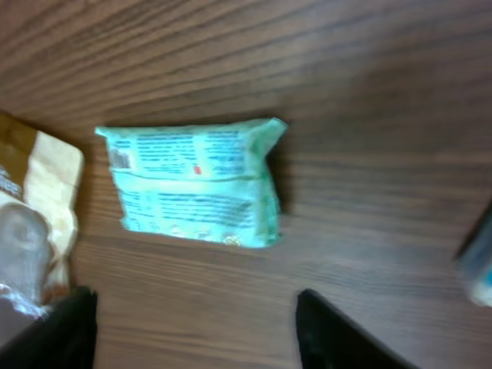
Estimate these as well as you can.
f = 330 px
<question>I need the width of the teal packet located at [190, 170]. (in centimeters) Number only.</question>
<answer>6.8</answer>
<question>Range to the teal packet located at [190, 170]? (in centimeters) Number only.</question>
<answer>18.8</answer>
